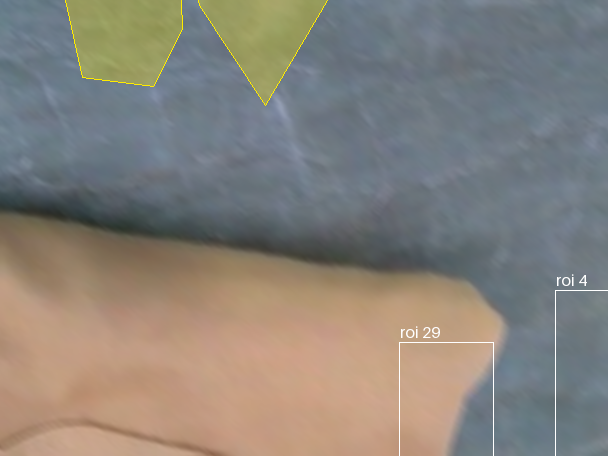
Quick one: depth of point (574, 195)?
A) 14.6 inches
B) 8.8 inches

B) 8.8 inches

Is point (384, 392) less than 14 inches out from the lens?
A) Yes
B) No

A) Yes

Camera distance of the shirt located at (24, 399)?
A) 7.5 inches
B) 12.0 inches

A) 7.5 inches

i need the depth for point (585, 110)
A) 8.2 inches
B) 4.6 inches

A) 8.2 inches

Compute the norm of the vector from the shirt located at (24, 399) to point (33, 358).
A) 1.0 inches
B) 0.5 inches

B) 0.5 inches

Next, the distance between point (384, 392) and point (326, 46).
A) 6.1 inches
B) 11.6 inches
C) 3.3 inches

C) 3.3 inches

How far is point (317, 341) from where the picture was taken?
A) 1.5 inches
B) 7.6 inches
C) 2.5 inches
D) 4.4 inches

B) 7.6 inches

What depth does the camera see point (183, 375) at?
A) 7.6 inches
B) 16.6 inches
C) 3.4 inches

A) 7.6 inches

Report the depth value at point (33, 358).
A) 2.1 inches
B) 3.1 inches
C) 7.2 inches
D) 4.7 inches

C) 7.2 inches

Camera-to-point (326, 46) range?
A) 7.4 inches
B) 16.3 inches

A) 7.4 inches

